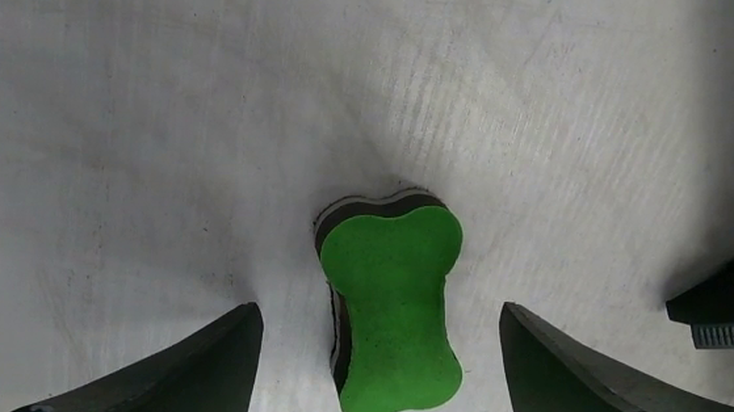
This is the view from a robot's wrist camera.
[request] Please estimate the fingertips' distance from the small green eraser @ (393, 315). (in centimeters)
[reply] That's about 0.4 centimeters.
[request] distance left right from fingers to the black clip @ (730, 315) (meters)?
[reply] 0.122 meters to the right, more or less.
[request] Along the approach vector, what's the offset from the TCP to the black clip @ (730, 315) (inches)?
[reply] Estimated 0.6 inches.
